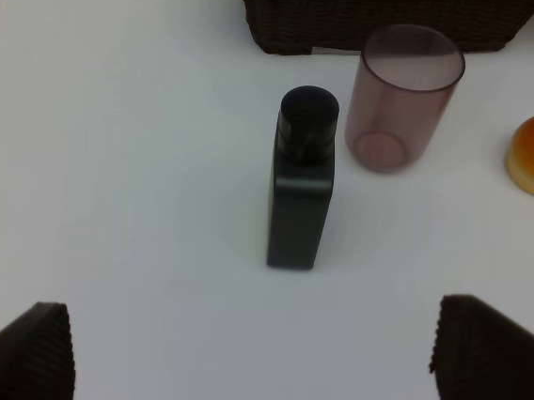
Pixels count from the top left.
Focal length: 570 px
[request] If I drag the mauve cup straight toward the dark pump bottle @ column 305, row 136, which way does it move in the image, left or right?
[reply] left
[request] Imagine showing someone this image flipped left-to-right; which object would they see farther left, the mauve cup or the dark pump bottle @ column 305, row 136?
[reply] the mauve cup
